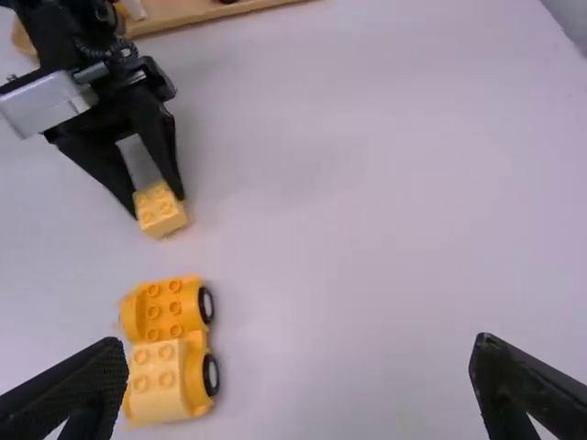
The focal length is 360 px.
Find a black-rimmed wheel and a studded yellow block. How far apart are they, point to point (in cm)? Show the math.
Black-rimmed wheel: pixel (211, 373), depth: about 23.9 cm
Studded yellow block: pixel (161, 215), depth: about 28.4 cm
Offset in the image plane: about 11.7 cm
Depth offset = 28.4 - 23.9 = 4.5 cm
Distance = sqrt(offset in the image plane^2 + depth offset^2) = sqrt(11.7^2 + 4.5^2) = 12.5 cm
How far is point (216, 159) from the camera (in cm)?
32.9
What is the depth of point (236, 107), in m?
0.351
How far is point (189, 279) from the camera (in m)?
0.262
